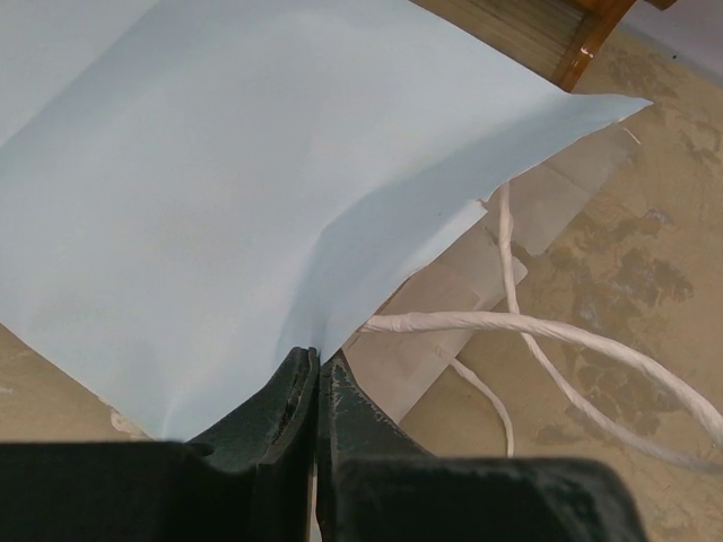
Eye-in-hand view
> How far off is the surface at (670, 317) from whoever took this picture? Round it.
About 0.36 m from the camera.
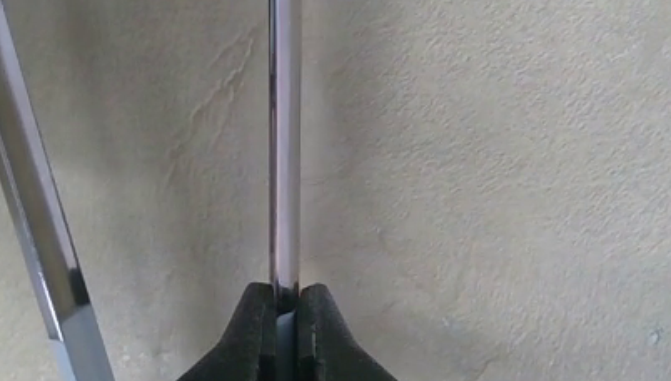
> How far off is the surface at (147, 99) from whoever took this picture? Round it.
About 0.17 m from the camera.
